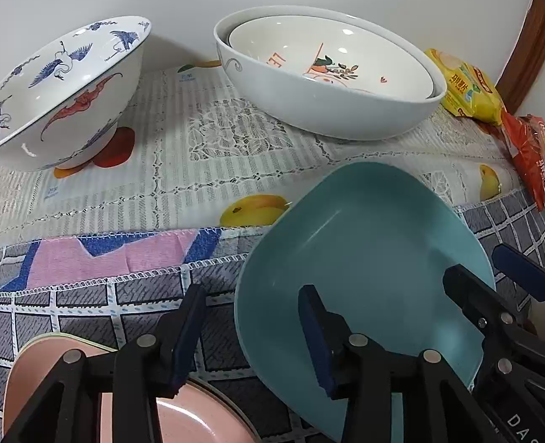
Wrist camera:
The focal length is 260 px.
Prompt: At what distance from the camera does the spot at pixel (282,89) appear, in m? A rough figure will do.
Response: about 0.14 m

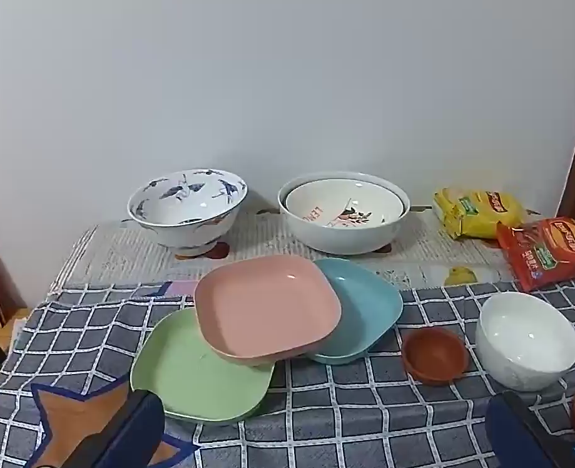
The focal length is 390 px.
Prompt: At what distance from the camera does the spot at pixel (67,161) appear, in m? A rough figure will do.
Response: about 0.62 m

